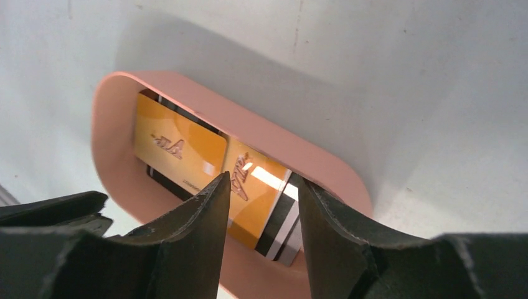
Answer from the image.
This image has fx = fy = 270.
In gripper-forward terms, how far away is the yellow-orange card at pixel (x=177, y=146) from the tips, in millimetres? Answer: Roughly 41 millimetres.
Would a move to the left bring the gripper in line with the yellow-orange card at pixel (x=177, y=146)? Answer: Yes.
